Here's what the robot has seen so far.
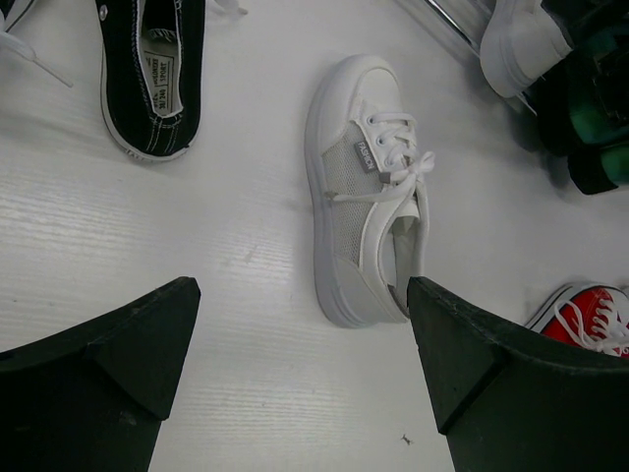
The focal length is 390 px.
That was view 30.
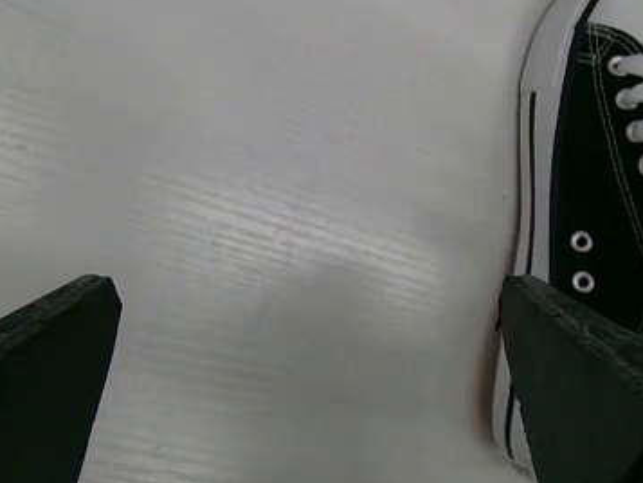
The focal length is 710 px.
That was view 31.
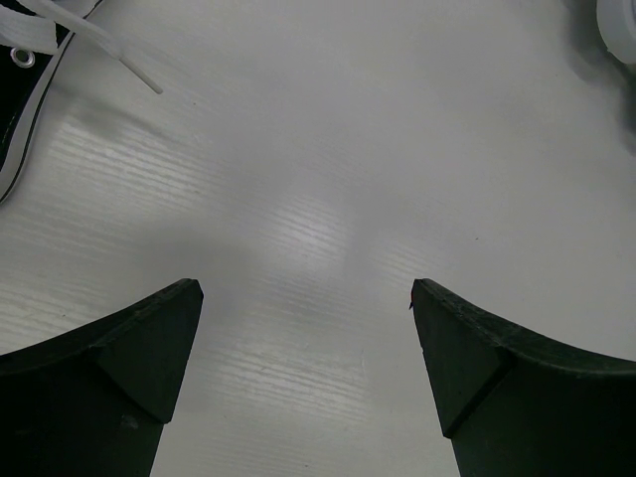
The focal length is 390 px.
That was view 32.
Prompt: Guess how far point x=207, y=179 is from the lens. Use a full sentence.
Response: The depth of point x=207, y=179 is 23.0 cm.

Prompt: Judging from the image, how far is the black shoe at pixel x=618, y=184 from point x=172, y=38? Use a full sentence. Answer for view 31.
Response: The black shoe at pixel x=618, y=184 and point x=172, y=38 are 19.4 cm apart.

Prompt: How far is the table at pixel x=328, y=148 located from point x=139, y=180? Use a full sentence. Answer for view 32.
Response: From the table at pixel x=328, y=148 to point x=139, y=180 it is 11.7 cm.

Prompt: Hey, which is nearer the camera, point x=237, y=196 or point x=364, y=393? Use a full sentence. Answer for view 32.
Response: Of point x=237, y=196 and point x=364, y=393, the lower depth value goes to point x=237, y=196.

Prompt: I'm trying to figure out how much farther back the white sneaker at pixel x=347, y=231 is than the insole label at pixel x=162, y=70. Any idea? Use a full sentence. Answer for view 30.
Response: Subtracting the depth of the insole label at pixel x=162, y=70 from that of the white sneaker at pixel x=347, y=231 gives 6.0 cm.

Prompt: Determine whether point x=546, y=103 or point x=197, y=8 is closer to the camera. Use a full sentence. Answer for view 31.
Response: The nearer to the camera, of point x=546, y=103 and point x=197, y=8, is point x=197, y=8.

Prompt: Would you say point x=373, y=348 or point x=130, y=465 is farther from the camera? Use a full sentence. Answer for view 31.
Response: Measured from the camera, the farther of point x=373, y=348 and point x=130, y=465 is point x=373, y=348.

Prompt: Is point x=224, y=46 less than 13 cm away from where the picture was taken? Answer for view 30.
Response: No

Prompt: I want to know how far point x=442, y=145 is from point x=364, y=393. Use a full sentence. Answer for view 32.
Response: The actual distance between point x=442, y=145 and point x=364, y=393 is close to 19.1 cm.

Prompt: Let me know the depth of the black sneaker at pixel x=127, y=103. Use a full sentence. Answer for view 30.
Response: From where the picture was taken, the black sneaker at pixel x=127, y=103 is about 22.6 cm away.

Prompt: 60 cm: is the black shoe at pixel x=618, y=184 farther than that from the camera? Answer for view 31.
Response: No

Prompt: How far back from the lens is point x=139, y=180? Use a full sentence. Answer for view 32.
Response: The z-distance from the camera to point x=139, y=180 is 21.7 cm.

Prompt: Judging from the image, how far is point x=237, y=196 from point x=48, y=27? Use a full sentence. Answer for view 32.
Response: In the real scene, point x=237, y=196 and point x=48, y=27 are separated by 12.4 cm, point to point.

